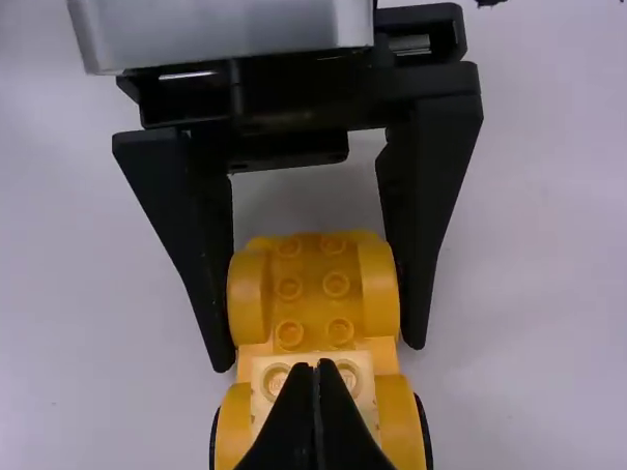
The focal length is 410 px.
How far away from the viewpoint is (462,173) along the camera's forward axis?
0.113 metres

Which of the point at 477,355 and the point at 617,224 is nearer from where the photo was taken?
the point at 477,355

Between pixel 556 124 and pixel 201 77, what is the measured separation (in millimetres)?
185

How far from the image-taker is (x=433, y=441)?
0.132m

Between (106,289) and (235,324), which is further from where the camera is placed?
(106,289)

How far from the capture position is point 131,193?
198mm

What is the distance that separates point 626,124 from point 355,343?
19.0 cm

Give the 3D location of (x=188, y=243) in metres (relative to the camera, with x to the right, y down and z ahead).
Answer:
(-0.036, 0.003, 0.116)

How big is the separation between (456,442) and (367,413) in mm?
48

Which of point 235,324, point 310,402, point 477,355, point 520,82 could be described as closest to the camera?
point 310,402

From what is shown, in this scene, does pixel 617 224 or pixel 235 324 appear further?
pixel 617 224

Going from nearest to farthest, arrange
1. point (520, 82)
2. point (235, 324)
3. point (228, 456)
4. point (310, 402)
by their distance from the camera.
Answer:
1. point (310, 402)
2. point (228, 456)
3. point (235, 324)
4. point (520, 82)

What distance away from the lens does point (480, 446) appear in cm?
13.0

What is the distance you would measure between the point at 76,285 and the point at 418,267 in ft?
0.464

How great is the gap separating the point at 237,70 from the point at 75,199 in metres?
0.139

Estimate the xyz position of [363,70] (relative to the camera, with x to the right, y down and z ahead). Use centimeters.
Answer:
(1.3, -4.3, 10.6)

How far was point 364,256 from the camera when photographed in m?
0.131

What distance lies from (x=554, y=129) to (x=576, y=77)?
49 millimetres

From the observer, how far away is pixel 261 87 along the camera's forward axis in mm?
105

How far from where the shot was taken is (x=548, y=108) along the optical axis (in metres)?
0.216

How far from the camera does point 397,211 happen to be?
5.33 inches

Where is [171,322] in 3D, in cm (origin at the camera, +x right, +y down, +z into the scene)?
(-5.6, 3.5, 16.0)

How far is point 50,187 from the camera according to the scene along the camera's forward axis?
0.204 metres
